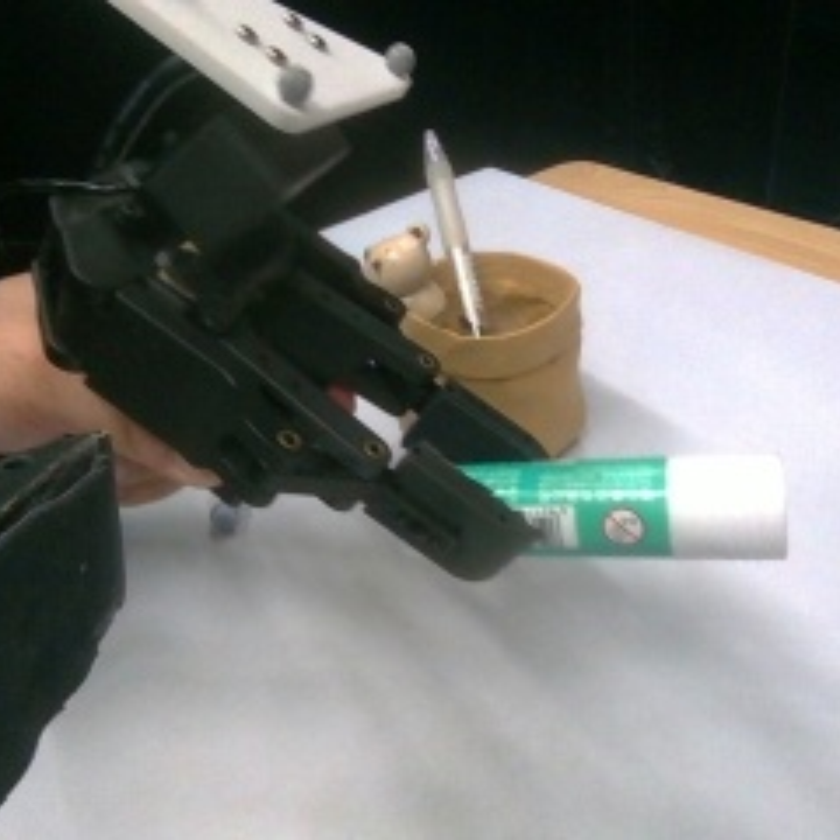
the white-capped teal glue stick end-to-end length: 62 mm.
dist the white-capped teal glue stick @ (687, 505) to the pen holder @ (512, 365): 119 mm.
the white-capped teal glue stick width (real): 23 mm.
